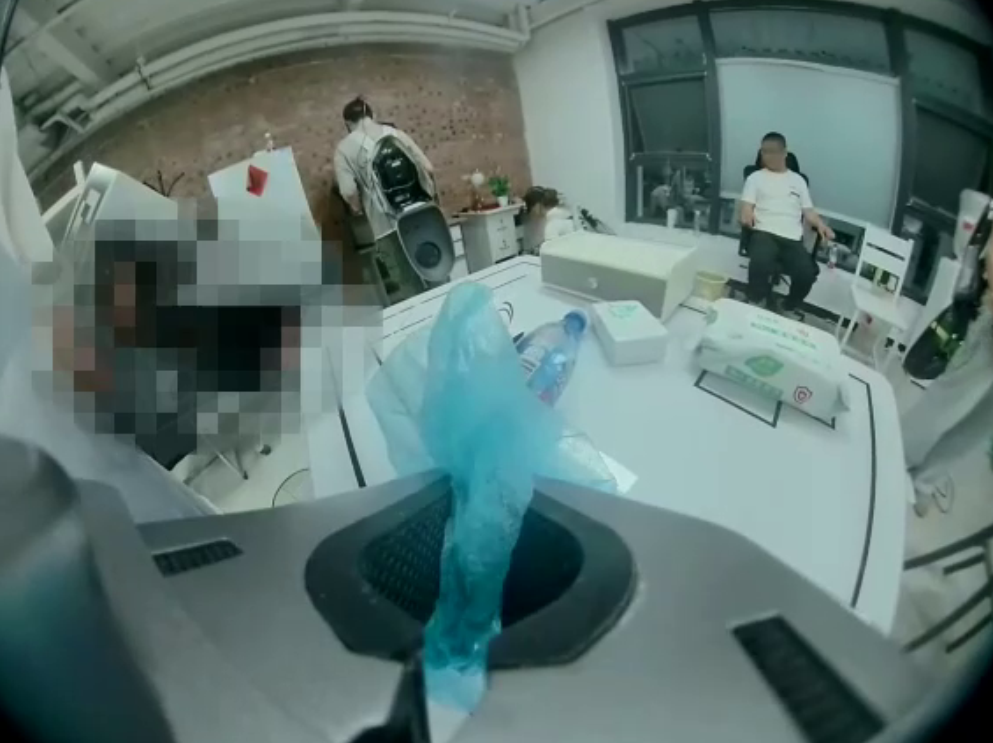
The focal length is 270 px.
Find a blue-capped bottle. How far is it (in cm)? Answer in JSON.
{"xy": [547, 350], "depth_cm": 23.4}
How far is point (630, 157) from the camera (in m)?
2.149
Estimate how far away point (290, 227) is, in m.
1.349
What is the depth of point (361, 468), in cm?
23.9
